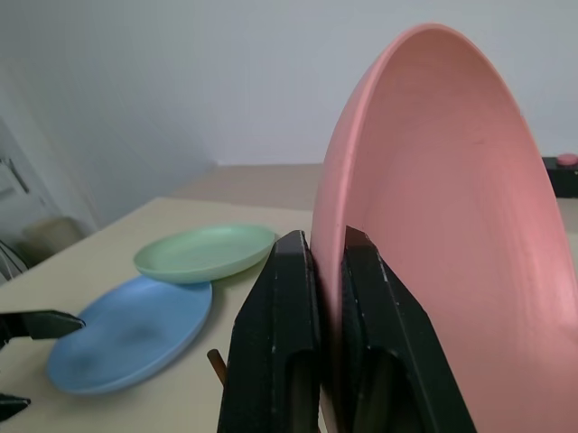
How far is the point at (524, 204) from where the picture was taken, in mm? about 192 mm
Say how far the point at (247, 261) is from the point at (380, 265). Measure in mm. about 379 mm
Please estimate how far the point at (399, 294) lies from the point at (514, 154). Measure in mm. about 165 mm
Kindly provide the distance between the point at (524, 204) and the point at (62, 383). Measure in mm. about 420 mm
depth from camera for the point at (489, 105)
Measure in mm. about 172 mm
